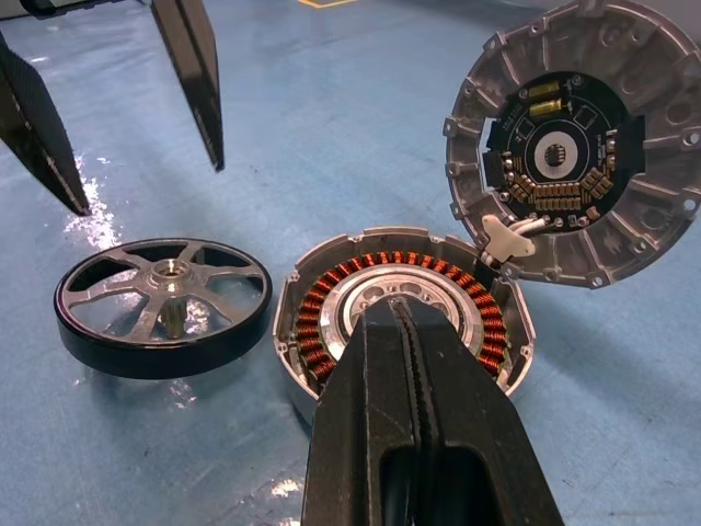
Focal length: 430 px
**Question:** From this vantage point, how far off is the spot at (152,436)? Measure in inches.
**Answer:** 6

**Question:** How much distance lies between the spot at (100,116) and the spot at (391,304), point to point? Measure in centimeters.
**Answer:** 39

